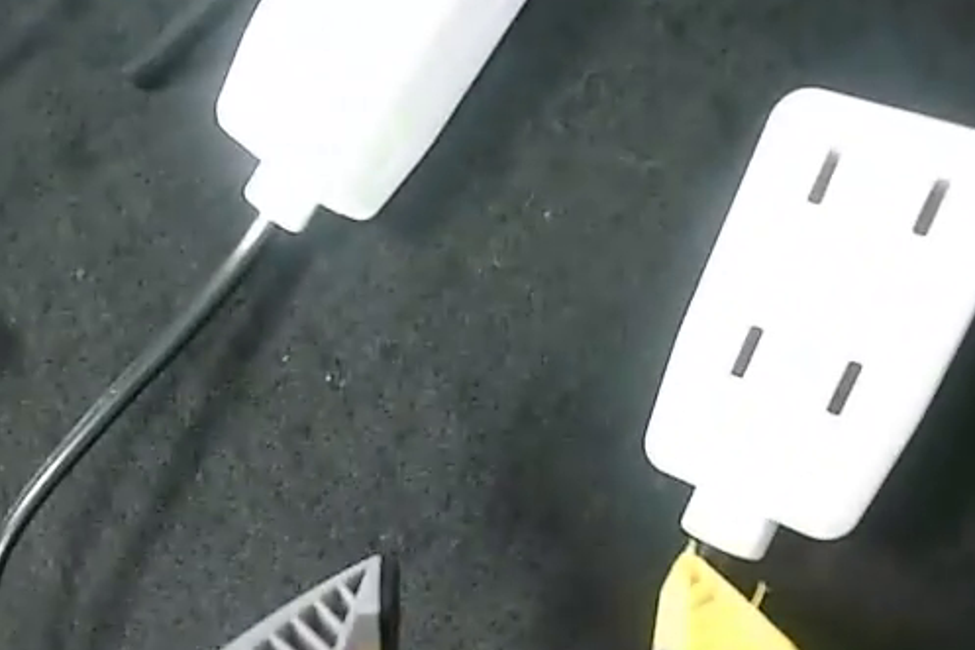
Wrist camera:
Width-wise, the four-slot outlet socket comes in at 3 cm.
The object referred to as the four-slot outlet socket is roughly 6 cm long.
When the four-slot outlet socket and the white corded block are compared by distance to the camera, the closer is the four-slot outlet socket.
